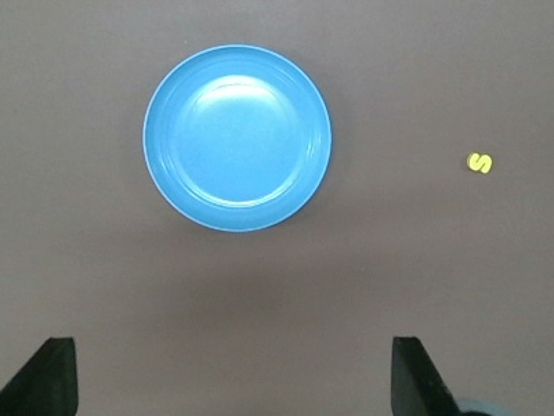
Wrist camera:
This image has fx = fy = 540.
Query: What lateral correction lines the TCP up with the blue plate at pixel <235, 130>?
1) right 2.7 centimetres
2) left 2.7 centimetres
Result: 2) left 2.7 centimetres
Query: Still short of the blue plate at pixel <235, 130> after the jaws advance 90 centimetres straight ahead?
1) No
2) Yes
Result: 1) No
